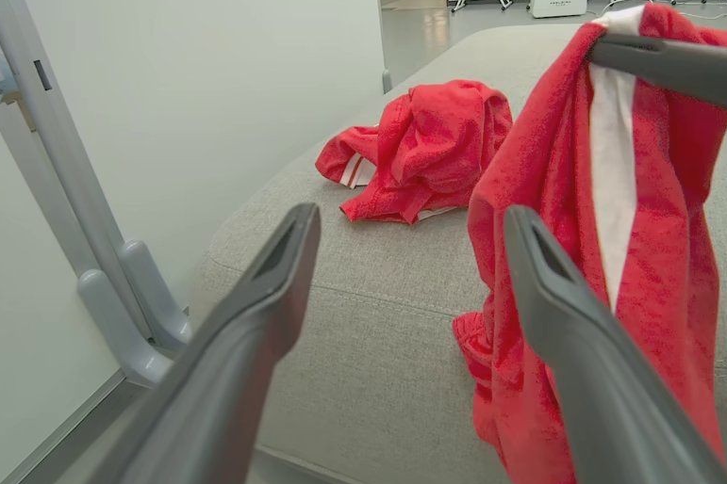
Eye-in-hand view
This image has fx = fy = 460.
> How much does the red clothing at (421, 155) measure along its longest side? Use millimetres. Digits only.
165
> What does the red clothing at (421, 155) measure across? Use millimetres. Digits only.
101
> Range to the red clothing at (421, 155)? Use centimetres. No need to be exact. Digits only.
35
